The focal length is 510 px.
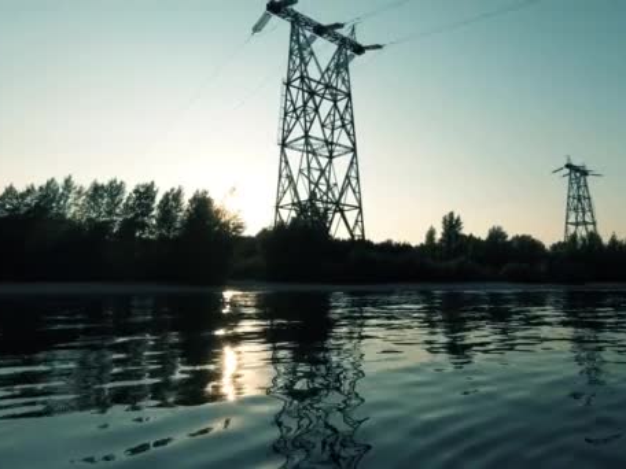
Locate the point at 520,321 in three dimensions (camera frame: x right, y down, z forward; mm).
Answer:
(8785, 3688, 20688)

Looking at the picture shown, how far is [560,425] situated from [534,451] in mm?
1231

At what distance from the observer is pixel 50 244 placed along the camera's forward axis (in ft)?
156

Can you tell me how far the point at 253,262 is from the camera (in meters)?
55.0

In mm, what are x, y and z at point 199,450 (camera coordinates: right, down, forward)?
(-1132, 2183, 5208)

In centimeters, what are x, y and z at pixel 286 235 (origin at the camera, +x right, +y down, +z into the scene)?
(-264, 8, 5177)

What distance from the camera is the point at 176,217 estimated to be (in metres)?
55.2

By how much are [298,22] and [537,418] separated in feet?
172

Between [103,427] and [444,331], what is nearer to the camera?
[103,427]

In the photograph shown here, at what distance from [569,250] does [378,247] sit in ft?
104

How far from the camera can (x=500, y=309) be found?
1082 inches

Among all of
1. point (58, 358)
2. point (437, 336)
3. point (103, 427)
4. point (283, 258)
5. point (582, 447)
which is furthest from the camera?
point (283, 258)

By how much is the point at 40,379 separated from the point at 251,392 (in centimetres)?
412

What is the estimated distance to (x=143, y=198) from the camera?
57.4m

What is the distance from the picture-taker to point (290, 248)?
51546 mm

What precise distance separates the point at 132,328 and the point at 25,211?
3750cm

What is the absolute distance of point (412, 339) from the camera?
14.9m

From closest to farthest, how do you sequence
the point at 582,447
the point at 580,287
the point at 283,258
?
the point at 582,447
the point at 283,258
the point at 580,287

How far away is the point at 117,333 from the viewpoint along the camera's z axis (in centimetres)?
1639

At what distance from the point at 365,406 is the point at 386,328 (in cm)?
1107

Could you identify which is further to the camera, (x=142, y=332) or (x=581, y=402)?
(x=142, y=332)

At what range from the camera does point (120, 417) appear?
261 inches

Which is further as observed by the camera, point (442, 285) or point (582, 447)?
point (442, 285)
